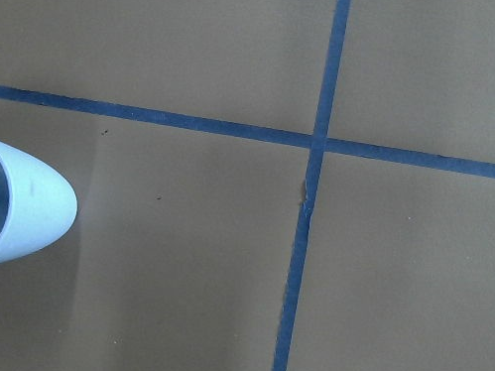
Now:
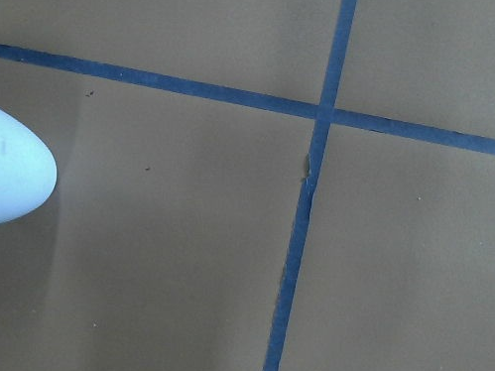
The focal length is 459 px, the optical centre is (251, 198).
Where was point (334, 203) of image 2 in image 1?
[330, 225]
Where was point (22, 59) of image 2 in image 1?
[43, 103]
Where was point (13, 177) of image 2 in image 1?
[40, 214]
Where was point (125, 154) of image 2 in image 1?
[138, 186]
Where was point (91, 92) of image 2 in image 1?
[106, 131]
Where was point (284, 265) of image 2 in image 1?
[286, 283]
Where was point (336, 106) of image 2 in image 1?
[329, 136]
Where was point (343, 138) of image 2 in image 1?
[336, 164]
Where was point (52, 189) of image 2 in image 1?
[72, 221]
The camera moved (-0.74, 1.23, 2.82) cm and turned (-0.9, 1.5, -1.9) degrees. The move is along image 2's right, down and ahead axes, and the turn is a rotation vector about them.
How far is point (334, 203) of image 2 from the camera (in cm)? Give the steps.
Match in image 1: (330, 225)
Lens distortion: small
With the camera's turn undone = (330, 225) rotated by (0.9, -1.5, 1.9) degrees = (317, 220)
Parallax in x = 317 - 334 = -17 px
Pixels from centre = 317 - 251 = 66 px
Depth = (focal length * move right - pixels from centre * move ahead) / parallax = (459 * (-0.74) - 66 * 2.82) / (-17) = (-339.66 - 186.12) / (-17) = -525.78 / (-17) = 30.9 cm
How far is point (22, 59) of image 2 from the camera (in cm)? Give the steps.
Match in image 1: (43, 103)
Lens distortion: small
With the camera's turn undone = (43, 103) rotated by (0.9, -1.5, 1.9) degrees = (31, 87)
Parallax in y = 87 - 59 = 28 px
Pixels from centre = 87 - 198 = -111 px
Depth = (focal length * move down - pixels from centre * move ahead) / parallax = (459 * 1.23 - (-111) * 2.82) / 28 = (564.57 - (-313.02)) / 28 = 877.59 / 28 = 31.3 cm
